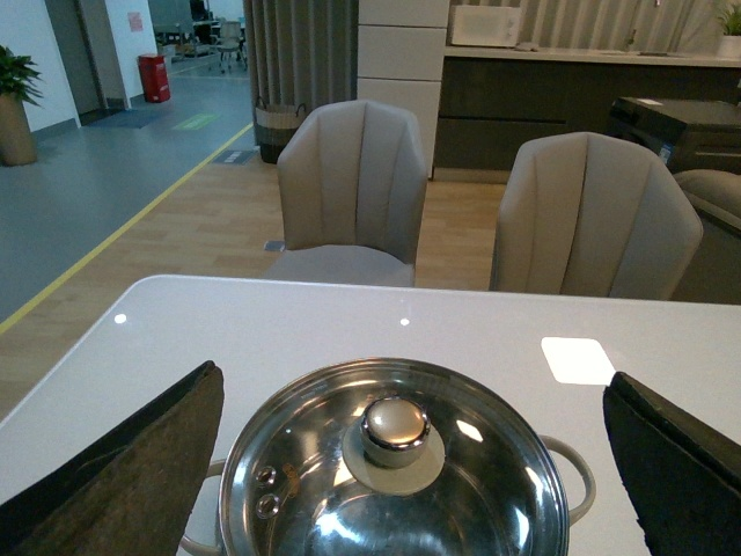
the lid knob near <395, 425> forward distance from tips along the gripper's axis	0.136 m.
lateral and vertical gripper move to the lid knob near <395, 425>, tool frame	Right 0.008 m, down 0.158 m.
